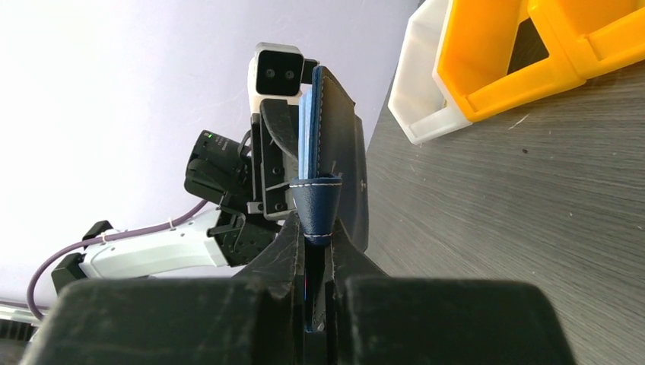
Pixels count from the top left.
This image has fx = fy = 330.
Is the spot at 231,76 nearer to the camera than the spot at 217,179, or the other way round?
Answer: the spot at 217,179
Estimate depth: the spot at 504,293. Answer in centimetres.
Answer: 3.3 cm
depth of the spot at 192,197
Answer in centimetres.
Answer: 75.4 cm
